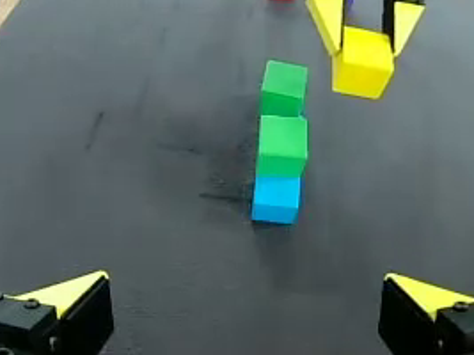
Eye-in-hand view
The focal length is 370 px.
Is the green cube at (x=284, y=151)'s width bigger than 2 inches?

No.

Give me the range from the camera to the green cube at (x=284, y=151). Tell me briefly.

9.1 inches from the camera.

